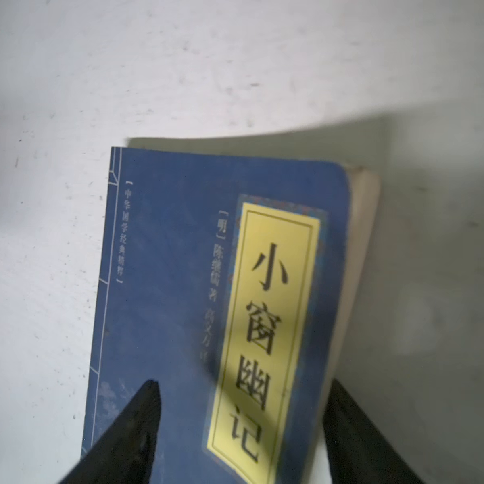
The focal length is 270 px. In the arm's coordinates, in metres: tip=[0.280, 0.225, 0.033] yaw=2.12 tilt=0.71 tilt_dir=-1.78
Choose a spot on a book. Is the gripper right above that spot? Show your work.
Book: at (235, 243)
Spot straight below the gripper: (251, 379)
Gap right in the picture: about -0.007 m
Gap up in the picture: about 0.049 m
Picture right, in the arm's axes = (cos(yaw), sin(yaw)) = (cos(2.12), sin(2.12)) = (-0.522, 0.853)
Picture up, in the arm's axes = (-sin(yaw), cos(yaw)) = (-0.853, -0.522)
Move = gap right * picture right + gap up * picture up = -0.007 * (-0.522, 0.853) + 0.049 * (-0.853, -0.522) = (-0.038, -0.032) m
Target = tip + move = (0.280, 0.225) + (-0.038, -0.032) = (0.242, 0.193) m
Length of the move = sqrt((-0.038)^2 + (-0.032)^2) = 0.050 m
Lined up (within 0.02 m)? 0.050 >= 0.02, so no
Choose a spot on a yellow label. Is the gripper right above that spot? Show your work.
Yellow label: at (278, 234)
Spot straight below the gripper: (251, 379)
Gap right in the picture: about 0.012 m
Gap up in the picture: about 0.052 m
Picture right, in the arm's axes = (cos(yaw), sin(yaw)) = (cos(2.12), sin(2.12)) = (-0.522, 0.853)
Picture up, in the arm's axes = (-sin(yaw), cos(yaw)) = (-0.853, -0.522)
Move = gap right * picture right + gap up * picture up = 0.012 * (-0.522, 0.853) + 0.052 * (-0.853, -0.522) = (-0.051, -0.017) m
Target = tip + move = (0.280, 0.225) + (-0.051, -0.017) = (0.229, 0.208) m
Length of the move = sqrt((-0.051)^2 + (-0.017)^2) = 0.054 m
Lined up (within 0.02 m)? 0.054 >= 0.02, so no
